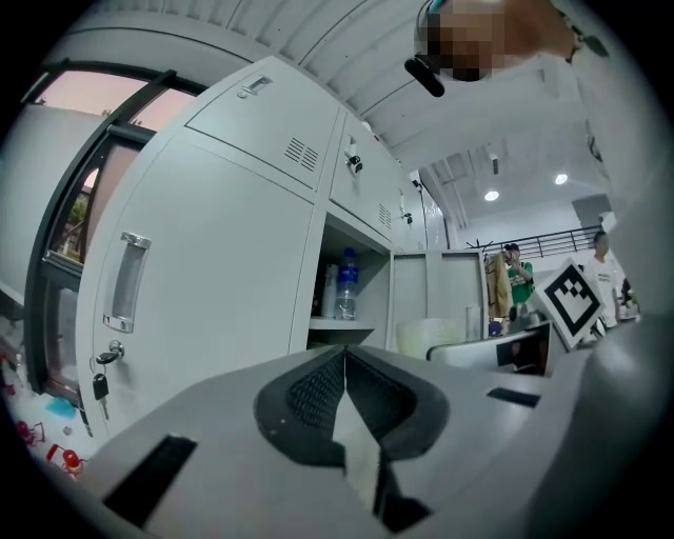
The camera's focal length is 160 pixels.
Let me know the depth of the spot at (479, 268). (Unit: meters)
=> roughly 0.339 m
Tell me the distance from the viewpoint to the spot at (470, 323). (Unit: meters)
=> roughly 0.317 m
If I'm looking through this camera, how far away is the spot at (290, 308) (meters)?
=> roughly 0.226 m
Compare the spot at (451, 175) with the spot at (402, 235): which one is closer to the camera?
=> the spot at (402, 235)
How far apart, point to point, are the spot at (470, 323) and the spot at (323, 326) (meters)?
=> roughly 0.358 m
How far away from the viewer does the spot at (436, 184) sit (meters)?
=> roughly 3.985 m
